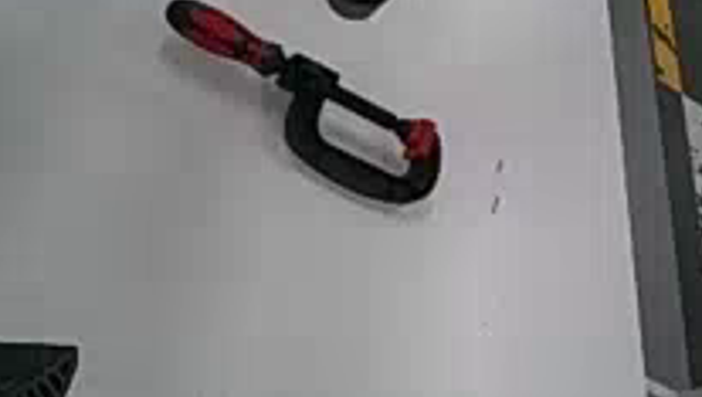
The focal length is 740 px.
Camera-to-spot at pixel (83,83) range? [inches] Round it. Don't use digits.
Sixteen inches.
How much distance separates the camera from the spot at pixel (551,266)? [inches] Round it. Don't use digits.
Twenty-two inches.
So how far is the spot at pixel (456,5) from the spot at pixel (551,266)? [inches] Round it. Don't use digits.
Nine inches.
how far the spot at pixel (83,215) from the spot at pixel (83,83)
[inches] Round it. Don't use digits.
Three inches.
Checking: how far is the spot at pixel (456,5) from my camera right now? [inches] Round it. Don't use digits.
Twenty-five inches.
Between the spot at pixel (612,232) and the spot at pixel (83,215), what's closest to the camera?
The spot at pixel (83,215).
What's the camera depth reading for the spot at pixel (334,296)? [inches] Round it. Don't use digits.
Seventeen inches.
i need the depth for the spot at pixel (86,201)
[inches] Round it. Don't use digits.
Fifteen inches.
